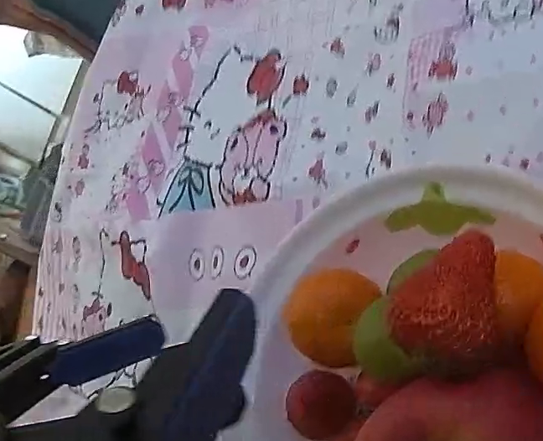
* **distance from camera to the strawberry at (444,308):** 5.4 inches.
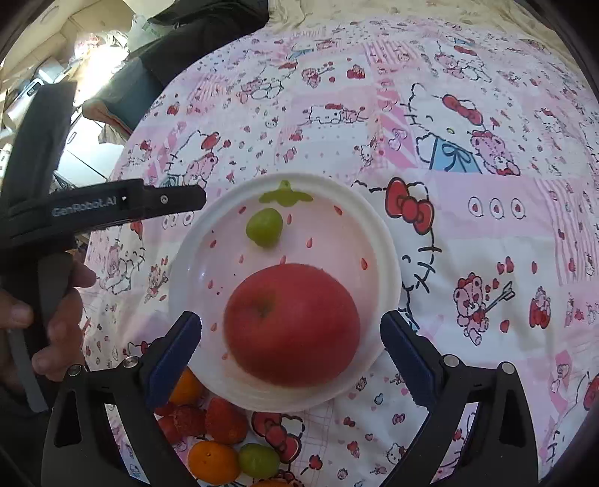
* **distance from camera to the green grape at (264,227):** 7.6 inches.
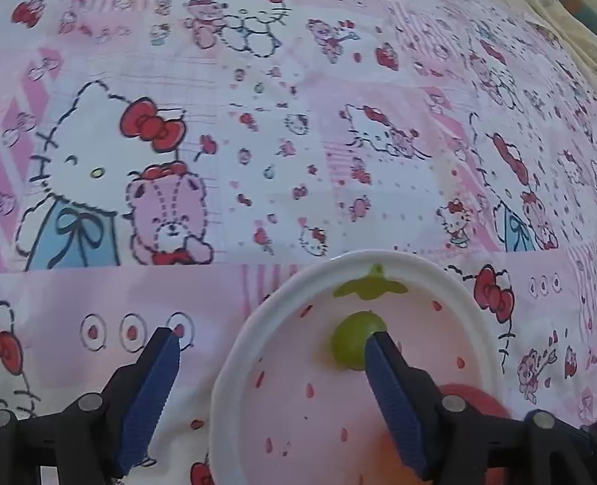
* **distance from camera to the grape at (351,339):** 7.0 inches.
